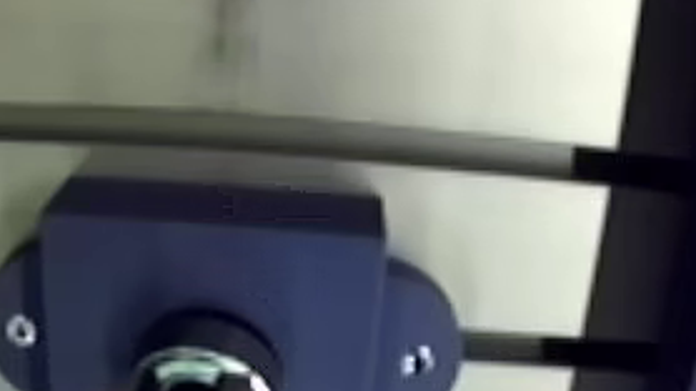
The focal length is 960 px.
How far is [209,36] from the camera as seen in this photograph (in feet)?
0.692

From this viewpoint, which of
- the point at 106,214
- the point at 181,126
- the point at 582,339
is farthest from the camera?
the point at 582,339

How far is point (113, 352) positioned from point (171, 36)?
0.072 m

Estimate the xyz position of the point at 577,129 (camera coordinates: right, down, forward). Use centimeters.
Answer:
(5.3, -1.6, 21.8)

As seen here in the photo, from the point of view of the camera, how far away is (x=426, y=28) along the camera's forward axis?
210mm

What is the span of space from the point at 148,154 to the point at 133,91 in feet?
0.051

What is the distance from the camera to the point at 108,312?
20.7cm

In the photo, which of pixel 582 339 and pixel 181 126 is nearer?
pixel 181 126

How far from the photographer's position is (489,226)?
0.227 metres

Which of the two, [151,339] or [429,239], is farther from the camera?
[429,239]

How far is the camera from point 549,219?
0.226 meters

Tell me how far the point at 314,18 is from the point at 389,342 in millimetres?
77

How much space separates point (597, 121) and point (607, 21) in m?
0.024

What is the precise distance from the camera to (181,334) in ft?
0.666

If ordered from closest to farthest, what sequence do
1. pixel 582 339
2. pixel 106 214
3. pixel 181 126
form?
1. pixel 106 214
2. pixel 181 126
3. pixel 582 339

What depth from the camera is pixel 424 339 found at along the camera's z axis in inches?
8.86

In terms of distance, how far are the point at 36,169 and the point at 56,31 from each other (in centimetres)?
3.4

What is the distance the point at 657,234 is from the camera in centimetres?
22.7

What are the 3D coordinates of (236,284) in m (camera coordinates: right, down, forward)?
(-0.024, 0.019, 0.205)

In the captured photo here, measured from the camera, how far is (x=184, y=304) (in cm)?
20.6

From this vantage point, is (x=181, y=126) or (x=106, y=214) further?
(x=181, y=126)

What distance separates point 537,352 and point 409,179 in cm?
6.1

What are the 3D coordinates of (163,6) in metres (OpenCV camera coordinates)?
(-0.041, -0.043, 0.209)
